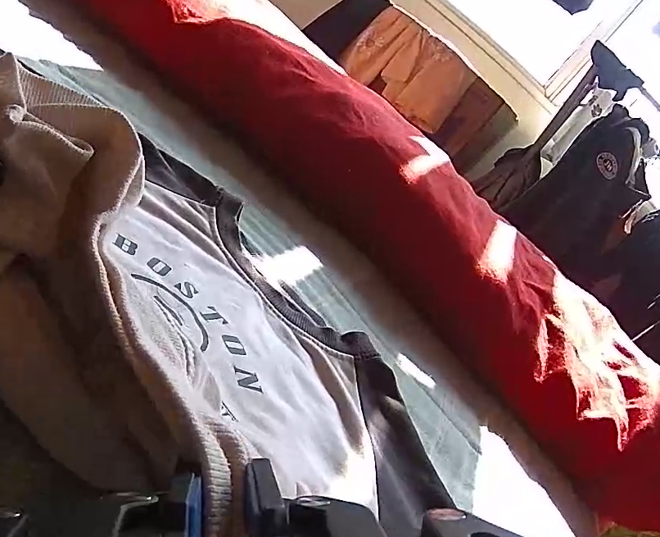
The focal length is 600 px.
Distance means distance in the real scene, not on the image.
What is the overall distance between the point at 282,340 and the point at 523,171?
1682 mm

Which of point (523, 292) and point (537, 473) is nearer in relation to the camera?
point (537, 473)

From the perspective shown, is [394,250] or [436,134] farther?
[436,134]

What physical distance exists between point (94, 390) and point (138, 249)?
191 millimetres

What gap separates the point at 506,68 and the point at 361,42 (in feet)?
2.62

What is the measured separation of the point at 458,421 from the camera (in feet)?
1.88

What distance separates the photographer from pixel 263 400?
33.1 cm

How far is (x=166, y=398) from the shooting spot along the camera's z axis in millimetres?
144

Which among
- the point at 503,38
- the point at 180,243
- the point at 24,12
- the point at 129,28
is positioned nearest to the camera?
the point at 180,243

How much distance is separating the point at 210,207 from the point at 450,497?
0.29 metres

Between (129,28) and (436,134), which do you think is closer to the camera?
(129,28)

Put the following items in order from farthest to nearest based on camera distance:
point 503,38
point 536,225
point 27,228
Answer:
1. point 503,38
2. point 536,225
3. point 27,228

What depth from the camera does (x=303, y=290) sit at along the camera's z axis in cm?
51.6

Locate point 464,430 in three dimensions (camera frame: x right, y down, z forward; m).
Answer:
(0.134, 0.153, 0.572)

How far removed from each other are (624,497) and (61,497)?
2.426ft

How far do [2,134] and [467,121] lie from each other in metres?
1.77

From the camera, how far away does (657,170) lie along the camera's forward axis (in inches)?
80.99

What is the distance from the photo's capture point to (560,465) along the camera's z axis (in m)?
0.71

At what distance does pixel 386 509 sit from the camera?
1.145ft

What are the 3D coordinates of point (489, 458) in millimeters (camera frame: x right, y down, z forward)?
(160, 179, 564)

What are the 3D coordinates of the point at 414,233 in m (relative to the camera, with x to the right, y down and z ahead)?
(0.099, -0.042, 0.710)

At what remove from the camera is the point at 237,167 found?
2.169 feet

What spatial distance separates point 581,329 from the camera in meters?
0.81
